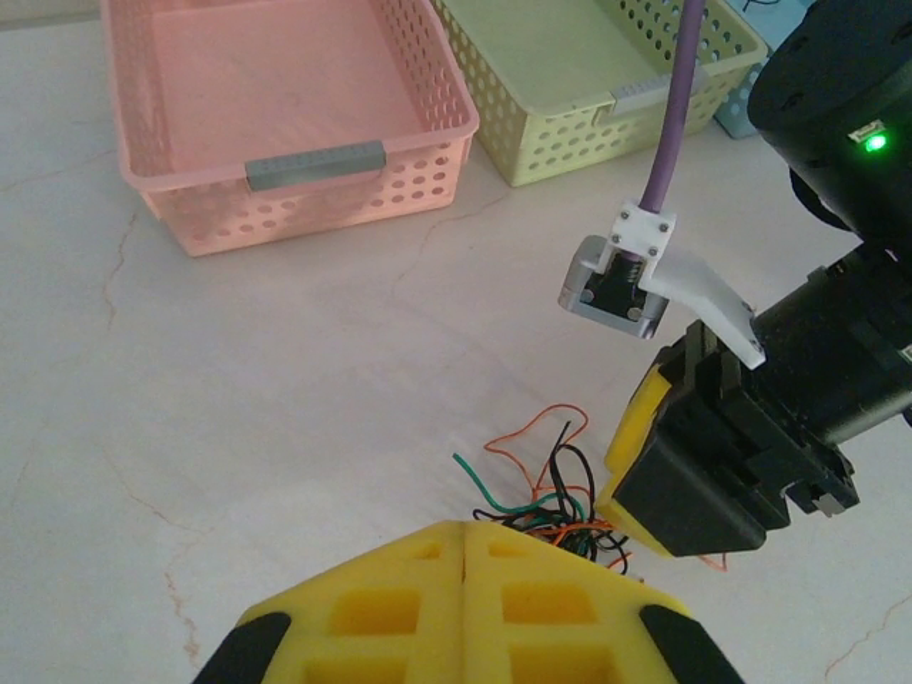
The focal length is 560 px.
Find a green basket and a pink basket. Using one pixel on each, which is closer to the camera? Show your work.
Green basket: pixel (567, 77), depth ≈ 49.1 cm
Pink basket: pixel (277, 120), depth ≈ 43.7 cm
Depths: 43.7 < 49.1
Closer to the camera: pink basket
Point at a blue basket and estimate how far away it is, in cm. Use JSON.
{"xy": [777, 20], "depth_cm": 55.8}
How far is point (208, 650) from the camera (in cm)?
27.9
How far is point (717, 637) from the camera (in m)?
0.303
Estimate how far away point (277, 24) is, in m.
0.487
